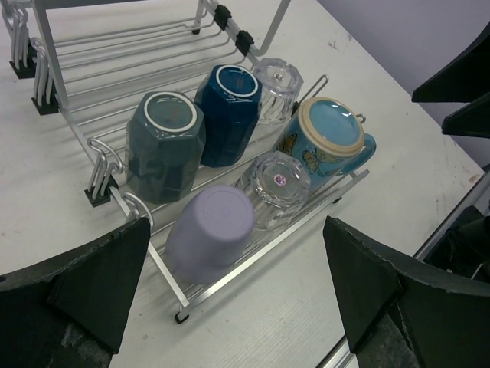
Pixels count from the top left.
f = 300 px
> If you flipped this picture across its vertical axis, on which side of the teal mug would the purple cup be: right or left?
Right
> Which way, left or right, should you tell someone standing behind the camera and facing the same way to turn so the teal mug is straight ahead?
Right
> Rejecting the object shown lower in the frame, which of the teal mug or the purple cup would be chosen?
The teal mug
